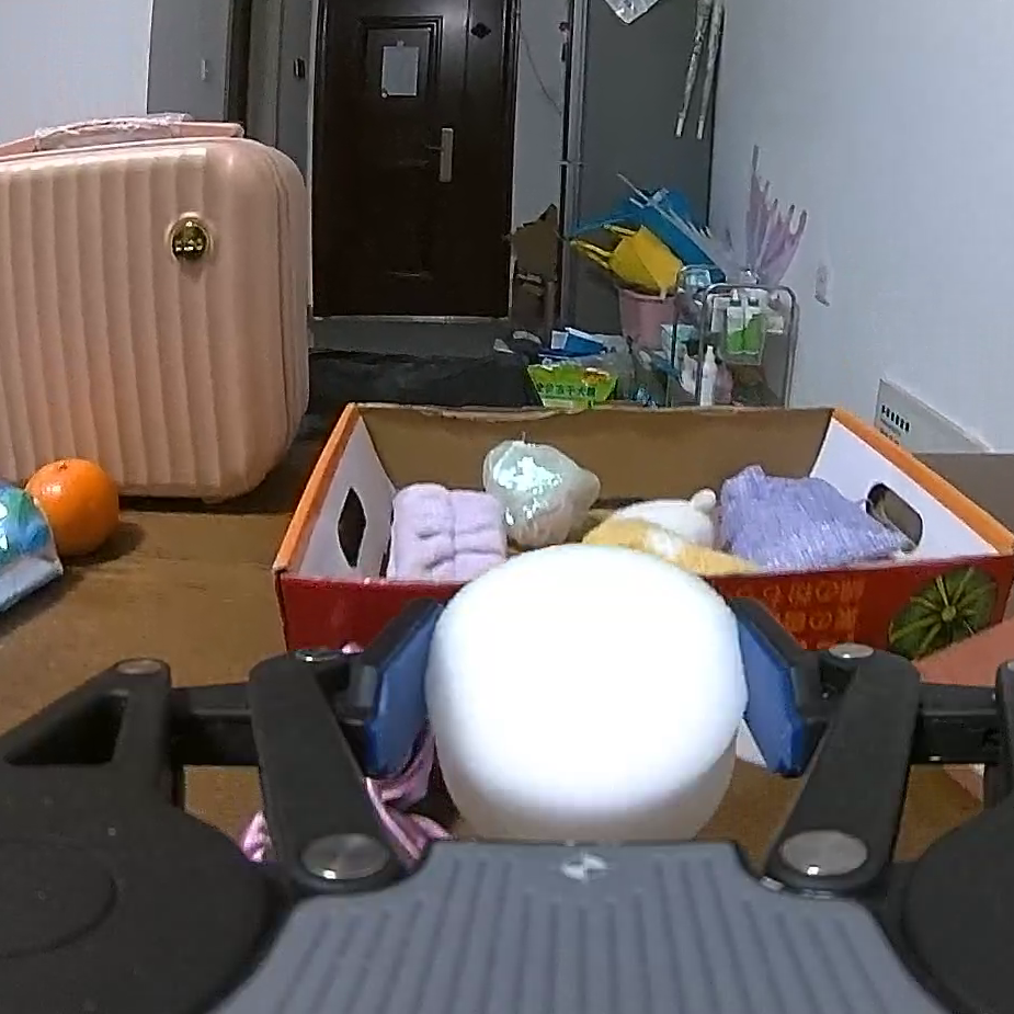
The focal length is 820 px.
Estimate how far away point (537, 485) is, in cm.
46.1
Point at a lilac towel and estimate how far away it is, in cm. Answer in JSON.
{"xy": [445, 530], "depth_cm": 39.2}
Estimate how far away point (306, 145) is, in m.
4.35
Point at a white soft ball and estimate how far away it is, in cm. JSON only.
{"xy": [588, 688], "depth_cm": 11.6}
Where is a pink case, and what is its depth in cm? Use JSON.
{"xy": [100, 321], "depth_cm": 44.5}
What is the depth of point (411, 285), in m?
4.78
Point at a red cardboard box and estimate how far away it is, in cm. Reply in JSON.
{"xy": [849, 607], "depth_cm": 33.1}
